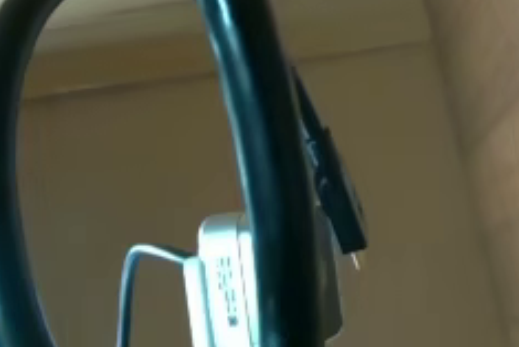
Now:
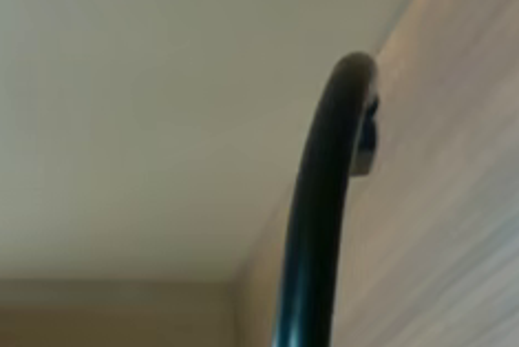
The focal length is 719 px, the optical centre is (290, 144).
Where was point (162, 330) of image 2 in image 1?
[350, 27]
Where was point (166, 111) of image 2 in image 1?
out of view
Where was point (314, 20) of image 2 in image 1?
out of view
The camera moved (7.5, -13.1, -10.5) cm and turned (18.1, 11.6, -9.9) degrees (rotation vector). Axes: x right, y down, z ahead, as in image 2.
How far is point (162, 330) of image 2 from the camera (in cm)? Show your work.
Match in image 1: (350, 27)
Lens distortion: small
Corrected for the turn = (350, 27) rotated by (-18.1, -11.6, 9.9) degrees = (203, 255)
Shift in y = 255 - 330 = -75 px
Pixels from centre = 255 - 144 = 111 px
Depth = (focal length · move down - pixels from centre · move ahead) / shift = (719 · (-13.1) - 111 · (-10.5)) / (-75) = (-9418.9 - (-1165.5)) / (-75) = -8253.4 / (-75) = 110.0 cm
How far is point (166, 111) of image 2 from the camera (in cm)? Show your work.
Match in image 1: out of view, so can't triangulate
Estimated depth ≈ 71.1 cm
